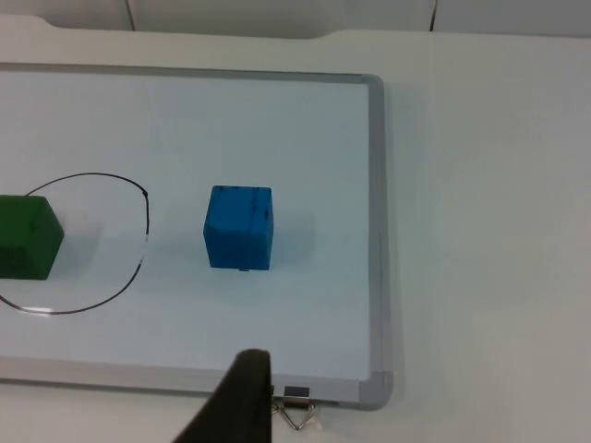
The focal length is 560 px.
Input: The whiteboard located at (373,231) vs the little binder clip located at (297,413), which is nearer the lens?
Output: little binder clip
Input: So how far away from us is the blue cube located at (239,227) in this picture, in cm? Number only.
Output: 43.6
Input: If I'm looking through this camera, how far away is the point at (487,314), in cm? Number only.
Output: 45.0
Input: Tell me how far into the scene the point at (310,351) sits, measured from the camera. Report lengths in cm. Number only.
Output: 42.7
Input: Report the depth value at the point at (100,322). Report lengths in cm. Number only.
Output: 44.6
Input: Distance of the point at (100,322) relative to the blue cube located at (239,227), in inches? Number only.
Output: 5.3
